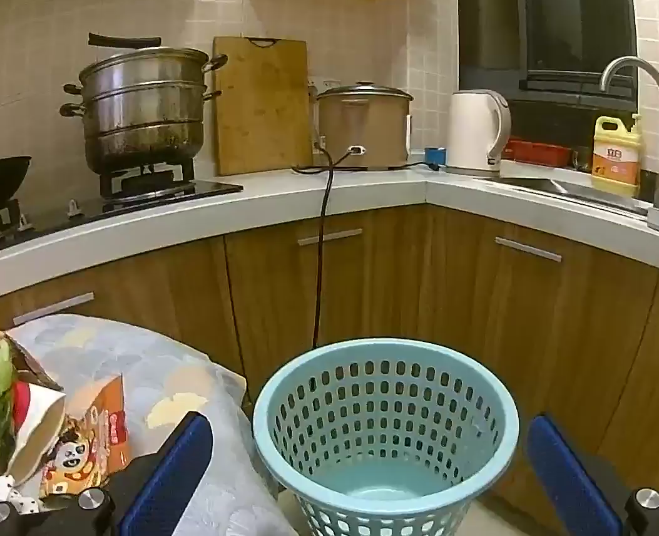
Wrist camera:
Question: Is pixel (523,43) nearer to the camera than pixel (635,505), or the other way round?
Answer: It's pixel (635,505).

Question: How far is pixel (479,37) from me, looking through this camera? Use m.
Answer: Depth: 1.265 meters.

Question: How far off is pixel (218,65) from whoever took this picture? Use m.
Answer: Roughly 0.765 meters.

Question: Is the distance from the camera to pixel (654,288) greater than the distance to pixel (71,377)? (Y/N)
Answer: Y.

